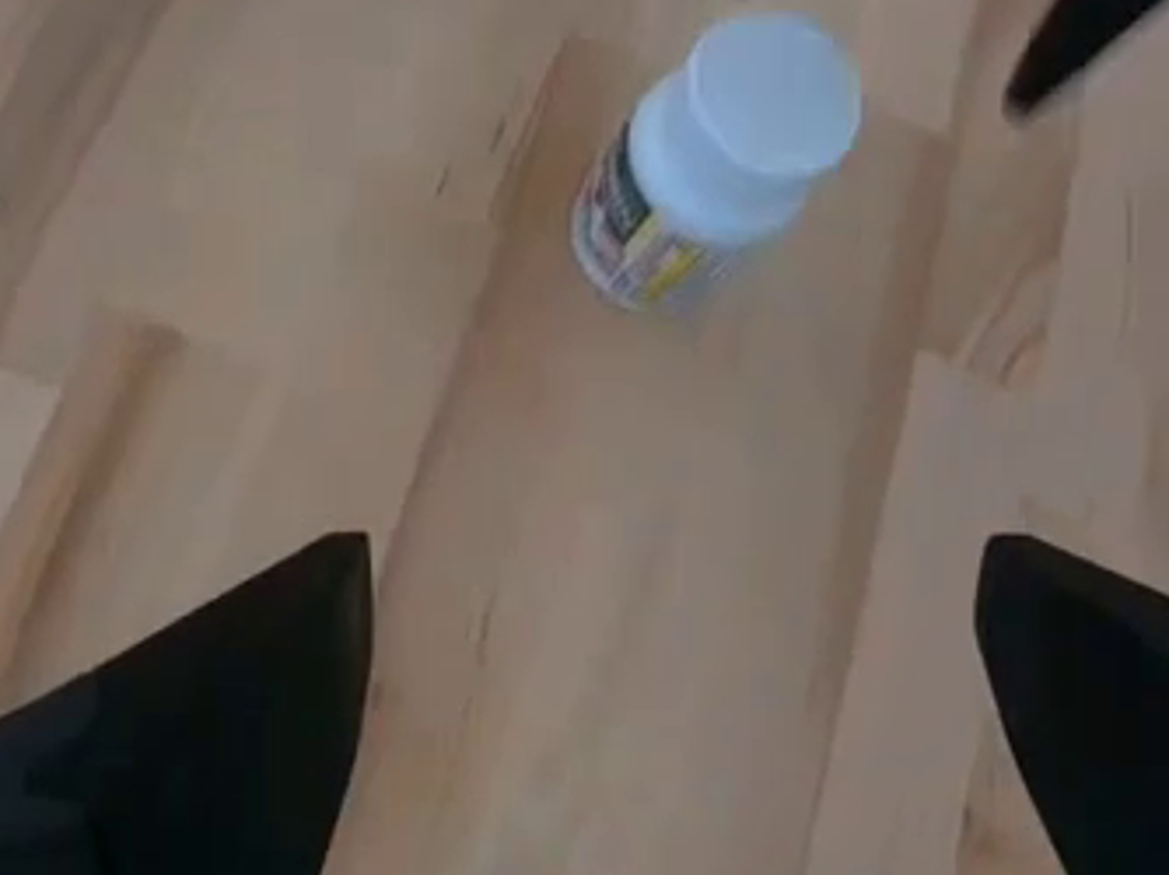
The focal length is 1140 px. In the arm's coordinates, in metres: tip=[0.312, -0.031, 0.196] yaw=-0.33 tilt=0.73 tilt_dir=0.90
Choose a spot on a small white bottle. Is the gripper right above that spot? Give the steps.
Small white bottle: pixel (740, 131)
Going straight down, the gripper lands at: (410, 715)
Offset right in the image ≈ 0.054 m
Offset up in the image ≈ 0.122 m
Image right, in the arm's axes = (cos(yaw), sin(yaw)) = (cos(-0.33), sin(-0.33)) = (0.946, -0.324)
Image up, in the arm's axes = (-sin(yaw), cos(yaw)) = (0.324, 0.946)
Move = offset right × image right + offset up × image up = 0.054 × (0.946, -0.324) + 0.122 × (0.324, 0.946) = (0.091, 0.098) m
Goal = tip + move = (0.312, -0.031) + (0.091, 0.098) = (0.403, 0.067) m
Distance to move = √(0.091² + 0.098²) = 0.134 m
Lined up (within 0.02 m)? 0.134 ≥ 0.02, so no
